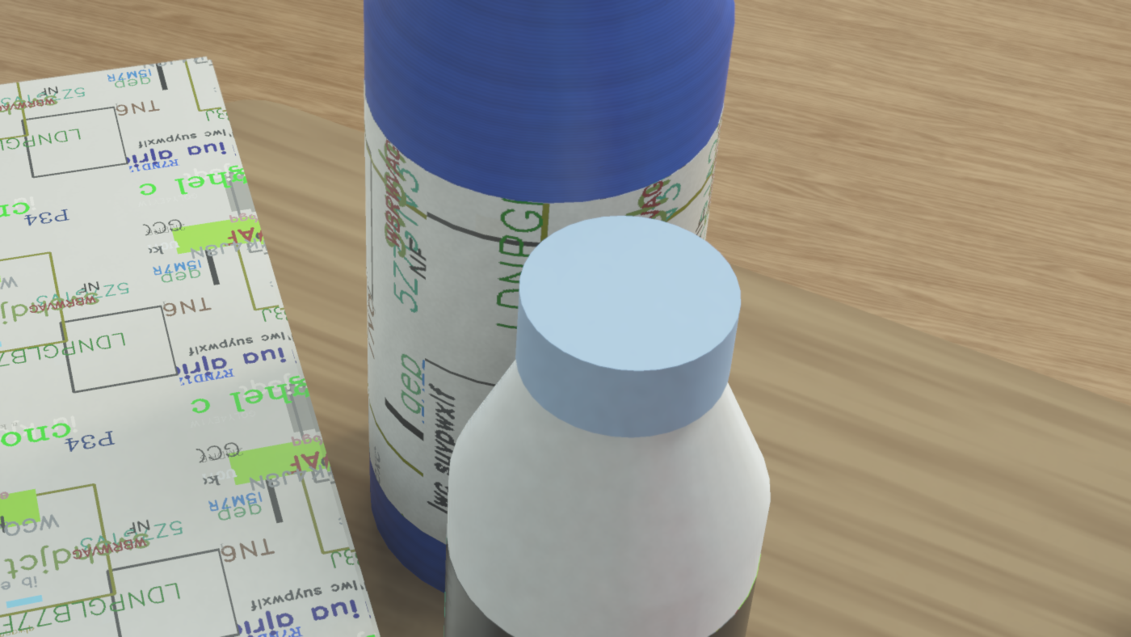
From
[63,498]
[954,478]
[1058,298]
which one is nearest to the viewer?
[63,498]

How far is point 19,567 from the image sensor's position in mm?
374

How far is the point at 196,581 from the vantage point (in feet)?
1.227

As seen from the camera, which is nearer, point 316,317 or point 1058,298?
point 316,317

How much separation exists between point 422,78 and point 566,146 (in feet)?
0.080

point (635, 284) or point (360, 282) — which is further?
point (360, 282)

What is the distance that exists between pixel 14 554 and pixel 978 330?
1509 mm

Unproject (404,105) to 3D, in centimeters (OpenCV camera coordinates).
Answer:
(-2.5, -3.3, 33.4)

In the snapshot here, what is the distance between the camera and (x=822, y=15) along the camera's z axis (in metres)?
2.122

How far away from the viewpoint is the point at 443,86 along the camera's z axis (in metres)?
0.325

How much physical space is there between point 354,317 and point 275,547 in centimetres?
9.1

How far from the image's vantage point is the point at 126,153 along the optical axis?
45.4 centimetres

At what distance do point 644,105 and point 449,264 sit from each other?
4.5 cm

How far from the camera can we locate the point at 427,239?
1.143 ft

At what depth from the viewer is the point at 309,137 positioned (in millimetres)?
503

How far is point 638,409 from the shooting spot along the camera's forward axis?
0.927ft

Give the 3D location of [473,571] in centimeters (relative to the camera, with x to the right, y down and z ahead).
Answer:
(-1.3, 3.7, 30.9)

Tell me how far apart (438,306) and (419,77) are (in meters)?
0.046

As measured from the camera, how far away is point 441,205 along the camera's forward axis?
34.1 centimetres

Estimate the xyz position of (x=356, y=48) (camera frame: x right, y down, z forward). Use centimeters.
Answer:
(-20.0, -25.8, 204.3)

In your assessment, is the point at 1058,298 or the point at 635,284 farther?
the point at 1058,298

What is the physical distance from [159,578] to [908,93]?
1734mm

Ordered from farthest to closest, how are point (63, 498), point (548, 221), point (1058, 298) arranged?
point (1058, 298) → point (63, 498) → point (548, 221)
